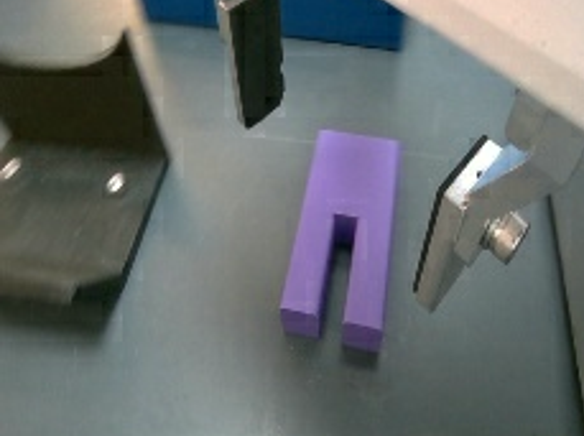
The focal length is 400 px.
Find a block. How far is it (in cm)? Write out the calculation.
Position in the image: (353, 179)
Edge pixels: (296, 233), (389, 246)
Apparent size = sqrt((389 - 296)^2 + (246 - 233)^2) = 94 px
Actual size: about 5.1 cm
Distance from the camera = focal length * actual size / apparent size = 400 * 5.1 / 94 = 21.7 cm
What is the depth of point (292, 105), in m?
0.296
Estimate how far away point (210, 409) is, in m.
0.200
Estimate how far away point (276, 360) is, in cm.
21.1
